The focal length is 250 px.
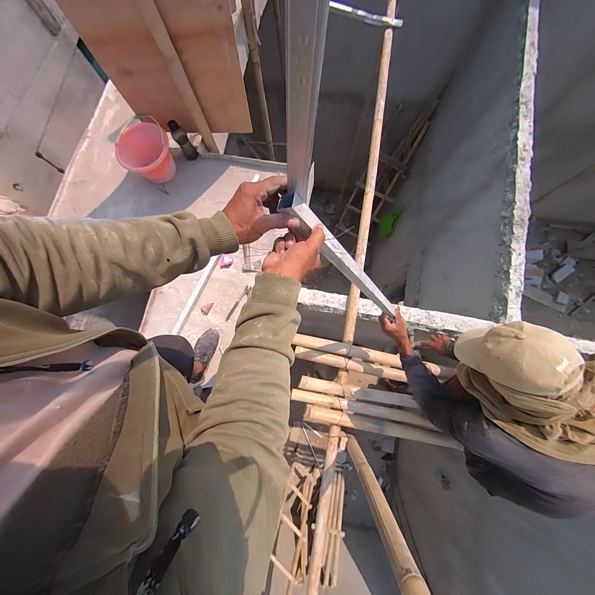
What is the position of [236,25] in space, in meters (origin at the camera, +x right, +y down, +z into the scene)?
(-0.423, -1.881, 1.740)

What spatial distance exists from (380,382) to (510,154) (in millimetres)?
1697

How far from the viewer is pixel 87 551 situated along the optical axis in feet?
0.364

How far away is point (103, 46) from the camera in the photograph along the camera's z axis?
1032 millimetres

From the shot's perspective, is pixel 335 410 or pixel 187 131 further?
pixel 187 131

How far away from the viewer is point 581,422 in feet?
1.903

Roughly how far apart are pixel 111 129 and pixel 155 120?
0.434 m

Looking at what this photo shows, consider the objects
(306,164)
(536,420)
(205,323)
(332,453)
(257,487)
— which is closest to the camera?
(257,487)

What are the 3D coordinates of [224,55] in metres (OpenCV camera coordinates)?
(-0.314, -1.039, 1.078)

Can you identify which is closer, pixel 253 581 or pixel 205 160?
pixel 253 581

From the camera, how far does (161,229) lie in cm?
34.6

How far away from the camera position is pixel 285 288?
38.7cm

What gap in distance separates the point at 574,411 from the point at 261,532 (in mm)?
741

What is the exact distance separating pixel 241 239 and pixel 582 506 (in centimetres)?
101.4

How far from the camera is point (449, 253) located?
2264 millimetres

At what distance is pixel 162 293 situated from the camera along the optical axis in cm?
139.7

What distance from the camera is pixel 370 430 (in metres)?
1.173

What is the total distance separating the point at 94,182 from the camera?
151.0 cm

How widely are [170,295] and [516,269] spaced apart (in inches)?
76.88

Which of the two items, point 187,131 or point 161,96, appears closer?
point 161,96

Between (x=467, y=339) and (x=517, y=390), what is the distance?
18.5 centimetres

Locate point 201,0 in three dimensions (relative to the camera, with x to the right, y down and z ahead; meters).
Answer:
(-0.361, -1.115, 0.944)

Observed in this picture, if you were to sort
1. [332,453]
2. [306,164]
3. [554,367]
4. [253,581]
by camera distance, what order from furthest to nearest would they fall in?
[332,453] → [554,367] → [306,164] → [253,581]
